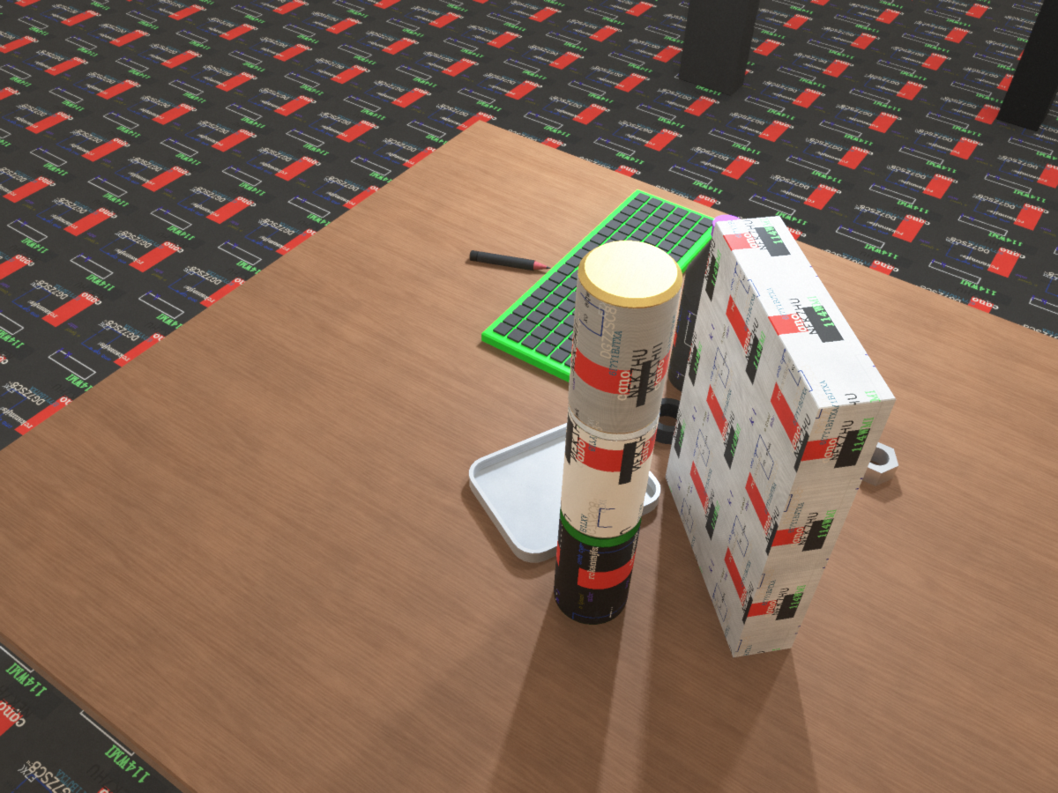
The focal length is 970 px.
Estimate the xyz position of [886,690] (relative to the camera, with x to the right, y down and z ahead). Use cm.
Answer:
(29.9, 24.6, 81.0)

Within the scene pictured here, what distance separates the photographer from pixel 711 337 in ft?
2.582

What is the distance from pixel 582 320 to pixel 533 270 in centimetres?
58.4

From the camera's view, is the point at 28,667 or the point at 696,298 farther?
the point at 28,667

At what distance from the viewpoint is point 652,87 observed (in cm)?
306.8

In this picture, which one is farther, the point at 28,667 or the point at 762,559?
the point at 28,667

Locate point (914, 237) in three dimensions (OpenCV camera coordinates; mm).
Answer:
(1009, -416, 2536)

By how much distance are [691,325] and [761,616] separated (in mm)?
323

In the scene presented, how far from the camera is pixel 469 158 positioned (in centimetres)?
137.2

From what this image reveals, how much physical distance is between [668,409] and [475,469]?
0.217m

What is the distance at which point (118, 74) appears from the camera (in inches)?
119.58

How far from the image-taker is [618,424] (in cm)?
66.2

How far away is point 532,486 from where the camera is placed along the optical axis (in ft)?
3.117

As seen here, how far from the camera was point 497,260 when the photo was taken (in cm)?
119.2

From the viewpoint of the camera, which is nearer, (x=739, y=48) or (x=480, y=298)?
(x=480, y=298)

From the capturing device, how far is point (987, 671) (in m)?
0.825

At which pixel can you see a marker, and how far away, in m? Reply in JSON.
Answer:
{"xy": [506, 261], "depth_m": 1.190}

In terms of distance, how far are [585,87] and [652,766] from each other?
2.623 meters
